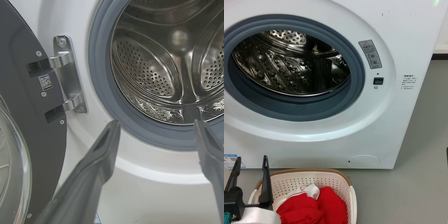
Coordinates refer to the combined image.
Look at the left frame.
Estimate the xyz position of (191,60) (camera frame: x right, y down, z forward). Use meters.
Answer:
(0.279, -0.185, 0.635)

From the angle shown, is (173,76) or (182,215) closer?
(182,215)

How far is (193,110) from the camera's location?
65.6 cm

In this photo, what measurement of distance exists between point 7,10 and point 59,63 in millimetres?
92

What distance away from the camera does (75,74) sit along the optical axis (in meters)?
0.358

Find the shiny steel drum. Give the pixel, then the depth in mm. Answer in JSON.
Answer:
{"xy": [182, 43], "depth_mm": 616}

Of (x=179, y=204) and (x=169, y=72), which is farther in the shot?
(x=169, y=72)

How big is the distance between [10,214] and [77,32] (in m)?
0.265

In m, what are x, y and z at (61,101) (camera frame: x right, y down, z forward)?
(-0.079, -0.016, 0.338)

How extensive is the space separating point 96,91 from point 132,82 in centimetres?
39.4

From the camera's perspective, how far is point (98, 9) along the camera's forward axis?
300 millimetres

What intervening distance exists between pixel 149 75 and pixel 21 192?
23.04 inches

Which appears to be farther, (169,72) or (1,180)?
(169,72)

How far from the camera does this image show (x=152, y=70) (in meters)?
0.701

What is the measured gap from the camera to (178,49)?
62.8cm

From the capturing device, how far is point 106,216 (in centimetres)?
53.8

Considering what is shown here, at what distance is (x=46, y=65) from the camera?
0.313 m

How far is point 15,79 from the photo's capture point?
277 millimetres
